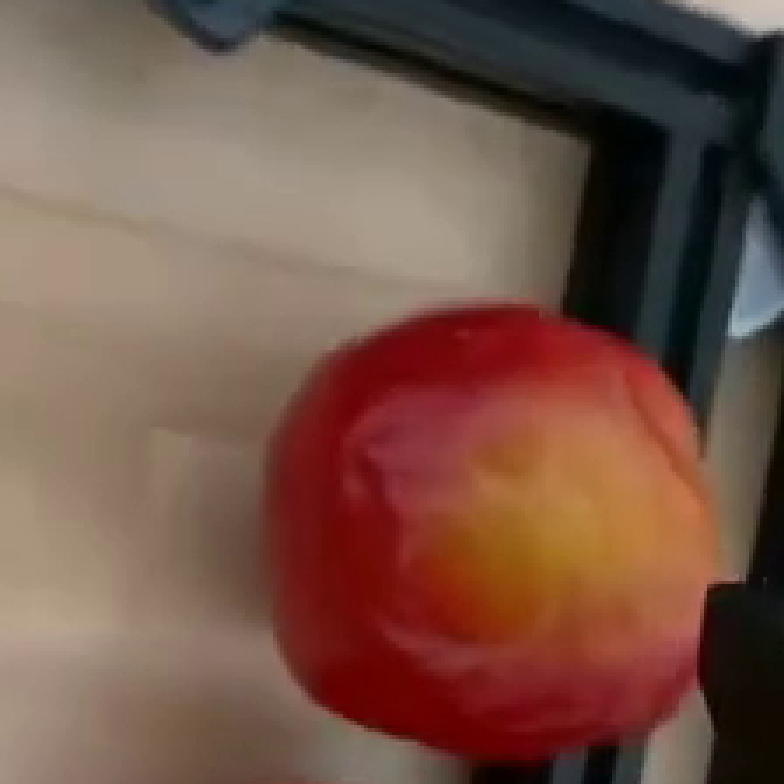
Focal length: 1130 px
breadth of the red fruit at (488,495) = 5.9 centimetres
depth of the red fruit at (488,495) = 13.9 centimetres
